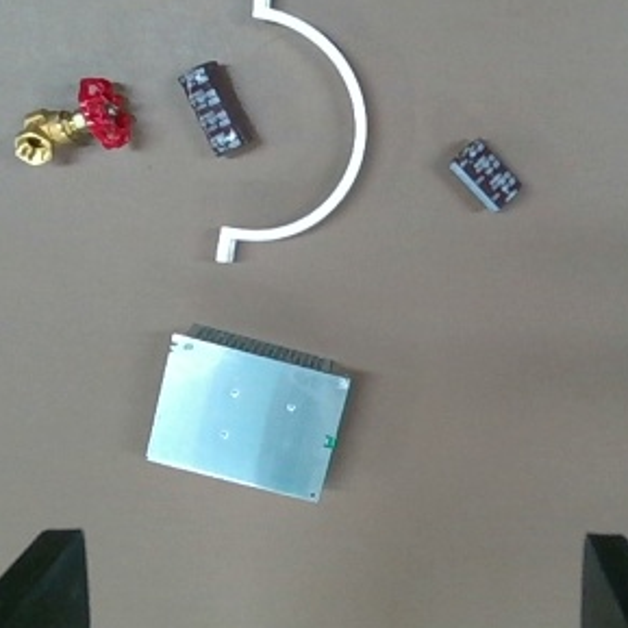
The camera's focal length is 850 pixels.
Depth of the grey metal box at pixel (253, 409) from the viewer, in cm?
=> It's about 60.5 cm away.
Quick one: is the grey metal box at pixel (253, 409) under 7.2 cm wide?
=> No
